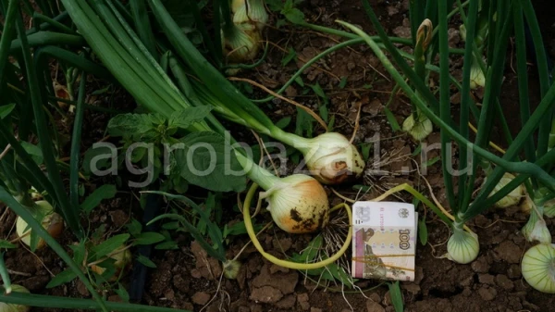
the black drip irrigation hose at pixel (x=144, y=249) - width	0.6 in
width of the banknote in scene	2.4 in
gripper opening for the onion with dry skin at pixel (x=45, y=221)	1.8 in
real distance the black drip irrigation hose at pixel (x=144, y=249) to the onion with dry skin at pixel (x=45, y=221)	4.0 in
